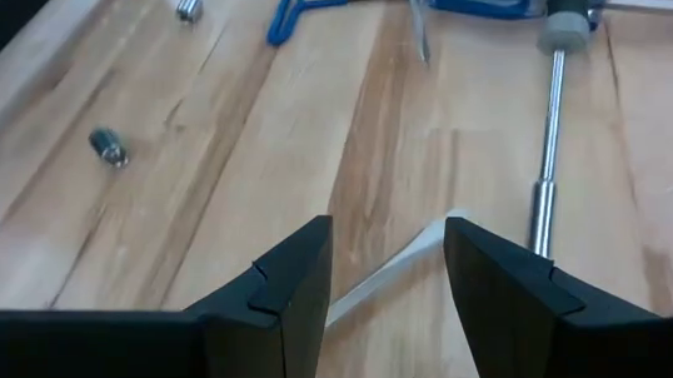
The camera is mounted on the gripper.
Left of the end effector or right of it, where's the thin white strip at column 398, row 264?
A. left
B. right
B
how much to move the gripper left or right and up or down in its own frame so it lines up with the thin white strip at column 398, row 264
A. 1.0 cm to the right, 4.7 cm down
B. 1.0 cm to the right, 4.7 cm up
A
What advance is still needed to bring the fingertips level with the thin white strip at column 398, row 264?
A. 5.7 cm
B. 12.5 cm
A
